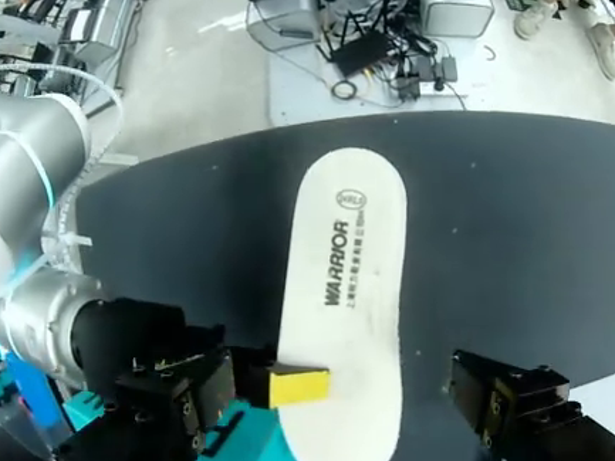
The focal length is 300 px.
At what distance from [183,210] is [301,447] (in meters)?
0.327

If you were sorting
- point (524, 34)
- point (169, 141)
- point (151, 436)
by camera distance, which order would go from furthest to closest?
point (169, 141)
point (524, 34)
point (151, 436)

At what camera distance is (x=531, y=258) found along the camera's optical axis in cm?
27.6

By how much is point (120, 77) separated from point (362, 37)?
1.397m

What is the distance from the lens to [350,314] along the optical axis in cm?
17.3

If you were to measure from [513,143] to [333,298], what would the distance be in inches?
10.86

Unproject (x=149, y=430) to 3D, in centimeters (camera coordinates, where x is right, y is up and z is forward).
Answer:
(-4.0, -4.6, 5.3)

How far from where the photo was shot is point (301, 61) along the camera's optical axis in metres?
0.975

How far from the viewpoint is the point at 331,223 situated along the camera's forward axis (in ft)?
0.577

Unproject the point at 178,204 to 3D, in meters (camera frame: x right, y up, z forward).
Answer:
(-0.181, 0.038, 0.393)

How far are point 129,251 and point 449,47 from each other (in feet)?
3.672

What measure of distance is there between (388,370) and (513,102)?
3.598 ft

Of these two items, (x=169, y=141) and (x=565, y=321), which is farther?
(x=169, y=141)

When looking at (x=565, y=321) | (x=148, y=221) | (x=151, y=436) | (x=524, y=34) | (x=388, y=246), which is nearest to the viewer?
(x=151, y=436)

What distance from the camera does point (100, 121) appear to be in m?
1.395

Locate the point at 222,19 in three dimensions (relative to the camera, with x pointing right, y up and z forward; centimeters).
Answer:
(-43.9, 102.7, 115.1)

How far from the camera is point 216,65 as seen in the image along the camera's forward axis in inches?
45.88

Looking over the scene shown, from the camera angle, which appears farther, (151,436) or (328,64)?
(328,64)

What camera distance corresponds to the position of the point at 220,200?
372 mm

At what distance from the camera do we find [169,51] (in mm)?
1243

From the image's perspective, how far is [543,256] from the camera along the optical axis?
27.1 cm

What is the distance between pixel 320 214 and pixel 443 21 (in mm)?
978

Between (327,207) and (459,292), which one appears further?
(459,292)
